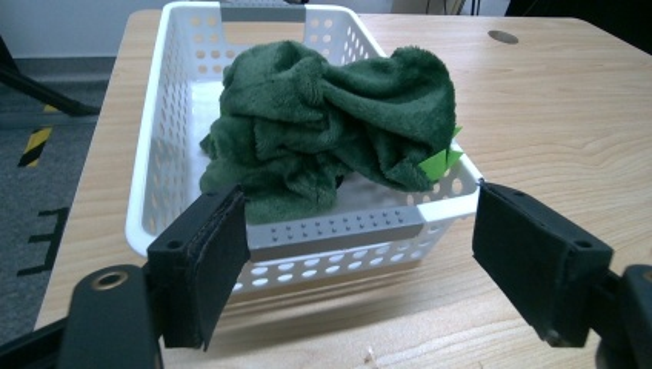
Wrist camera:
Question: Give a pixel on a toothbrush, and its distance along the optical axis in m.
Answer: I don't see any toothbrush in this image.

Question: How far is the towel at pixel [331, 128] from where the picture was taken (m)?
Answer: about 0.205 meters

